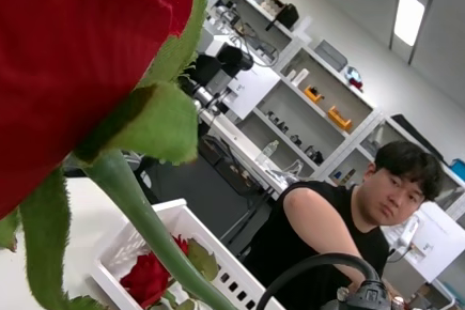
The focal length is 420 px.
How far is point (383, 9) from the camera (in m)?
5.016
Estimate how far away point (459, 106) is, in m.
5.639
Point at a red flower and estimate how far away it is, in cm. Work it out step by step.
Position in the image: (148, 280)
Opposite edges: (133, 266), (162, 295)
Size in the image = sqrt((162 - 133)**2 + (295 - 266)**2) = 41 px
True size ~ 6.7 cm
Depth = focal length * true size / size in the image = 420 * 6.7 / 41 = 68.6 cm
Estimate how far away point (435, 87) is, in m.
5.722
